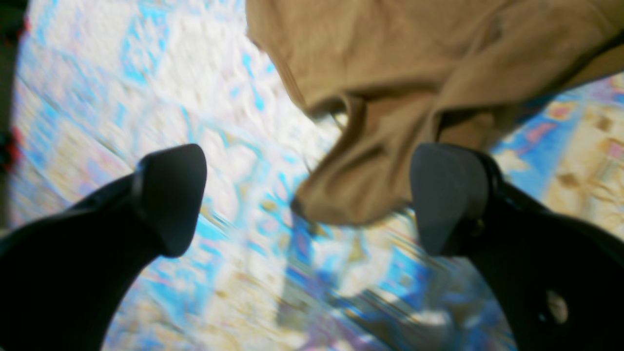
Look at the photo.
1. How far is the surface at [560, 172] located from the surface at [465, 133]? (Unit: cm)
5.5 cm.
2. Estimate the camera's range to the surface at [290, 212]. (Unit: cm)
20.7 cm.
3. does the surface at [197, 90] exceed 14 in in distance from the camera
No.
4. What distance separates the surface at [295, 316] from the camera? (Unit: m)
0.196 m.
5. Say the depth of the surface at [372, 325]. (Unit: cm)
17.3 cm.
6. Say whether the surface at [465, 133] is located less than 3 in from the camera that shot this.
No.
